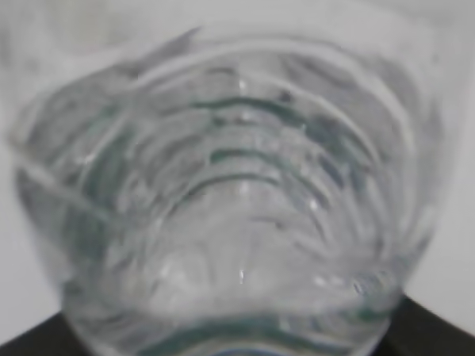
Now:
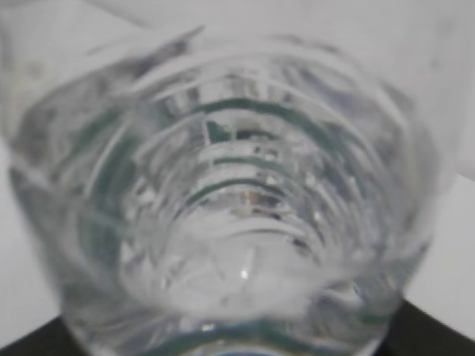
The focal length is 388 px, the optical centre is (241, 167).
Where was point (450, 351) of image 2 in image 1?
on the gripper
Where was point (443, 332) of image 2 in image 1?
on the gripper
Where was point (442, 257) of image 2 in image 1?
out of view
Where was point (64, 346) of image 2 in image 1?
on the gripper
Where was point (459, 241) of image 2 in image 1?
out of view
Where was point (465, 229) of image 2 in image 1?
out of view
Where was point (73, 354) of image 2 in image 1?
on the gripper
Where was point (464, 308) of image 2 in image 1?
out of view
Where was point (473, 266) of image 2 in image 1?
out of view
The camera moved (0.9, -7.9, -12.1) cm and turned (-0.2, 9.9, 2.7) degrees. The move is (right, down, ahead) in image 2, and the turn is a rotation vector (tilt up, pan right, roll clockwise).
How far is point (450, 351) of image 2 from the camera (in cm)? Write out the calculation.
Match in image 1: it moves with the camera, so can't triangulate
Estimated depth: about 6.3 cm
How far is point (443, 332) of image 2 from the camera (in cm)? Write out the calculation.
Match in image 1: it moves with the camera, so can't triangulate
Estimated depth: about 6.9 cm
